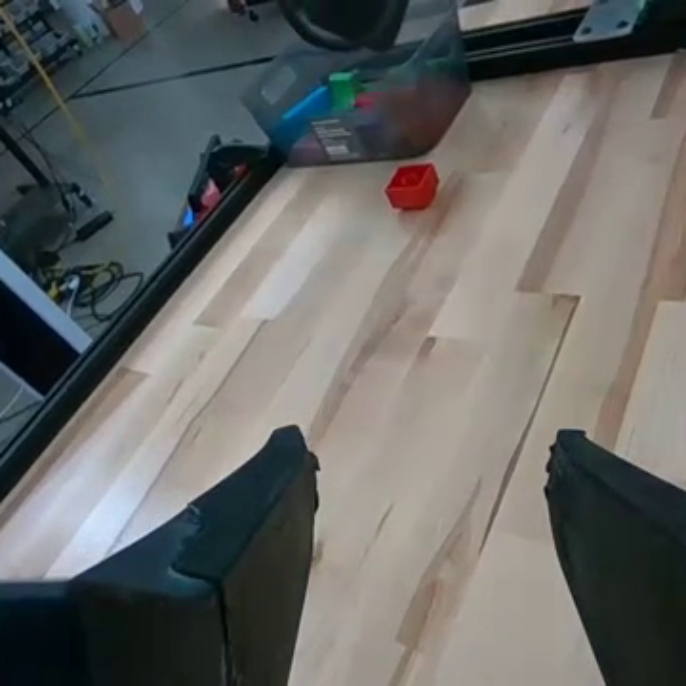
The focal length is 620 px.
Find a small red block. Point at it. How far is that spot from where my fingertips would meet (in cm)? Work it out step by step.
Where the fingertips would meet: pixel (434, 456), depth ≈ 11.0 cm
Small red block: pixel (412, 189), depth ≈ 48.2 cm
Ahead = object depth - fingertip depth = 48.2 - 11.0 = 37.2 cm
Right of the fingertips ≈ 1.7 cm
Down from the fingertips ≈ -14.3 cm
Straight-line distance = √(ahead² + right² + down²) = √(37.2² + 1.7² + (-14.3)²) = 39.9 cm
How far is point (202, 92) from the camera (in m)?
3.661
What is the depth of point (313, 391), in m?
0.405
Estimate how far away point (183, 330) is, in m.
0.515
